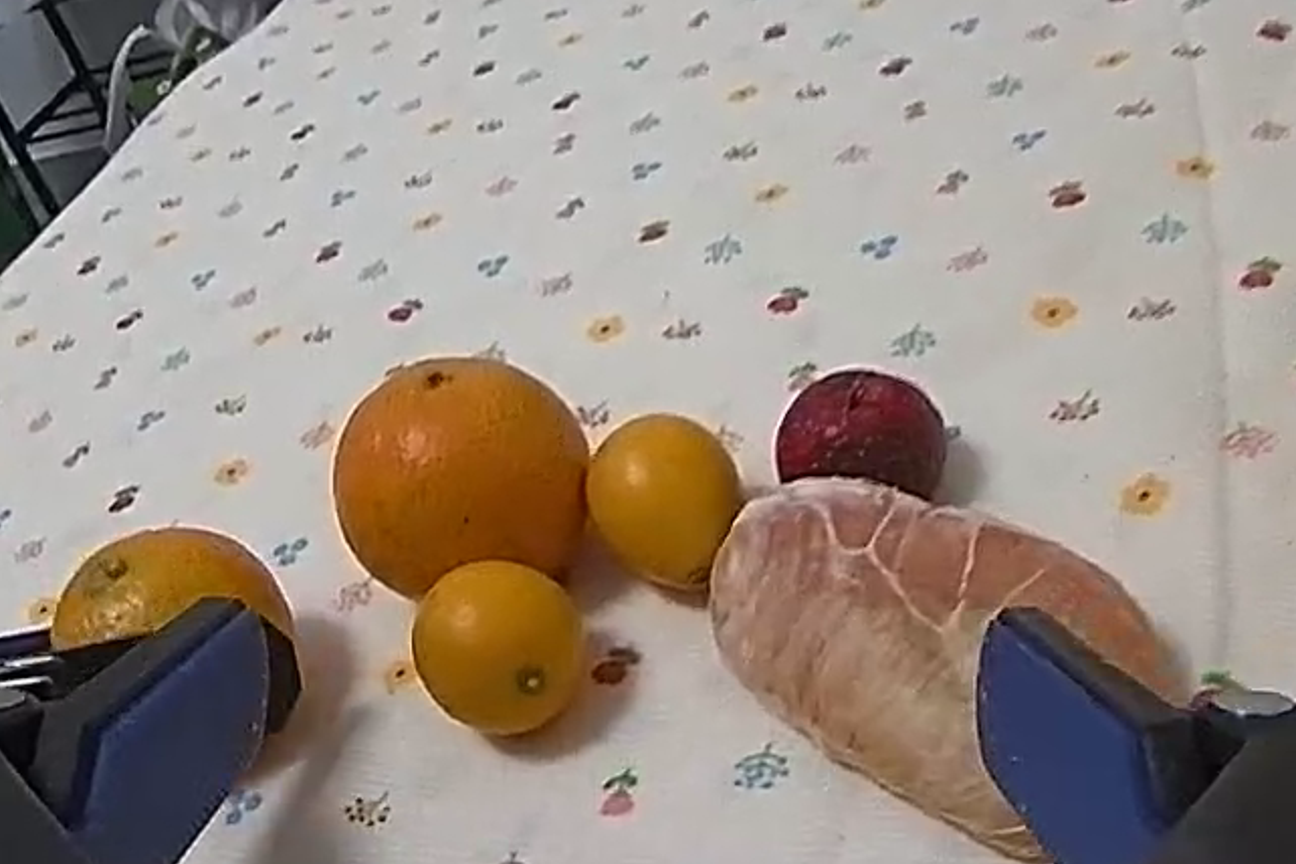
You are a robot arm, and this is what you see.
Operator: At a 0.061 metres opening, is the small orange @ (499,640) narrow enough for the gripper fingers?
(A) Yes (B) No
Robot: A
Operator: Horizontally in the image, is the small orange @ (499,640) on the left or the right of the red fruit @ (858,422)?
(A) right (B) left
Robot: B
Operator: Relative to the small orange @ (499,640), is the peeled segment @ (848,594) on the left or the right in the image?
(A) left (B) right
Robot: B
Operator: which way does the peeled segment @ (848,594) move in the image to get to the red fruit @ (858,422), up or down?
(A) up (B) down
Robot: A
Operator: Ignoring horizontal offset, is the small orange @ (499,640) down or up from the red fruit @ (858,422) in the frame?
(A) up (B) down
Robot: B
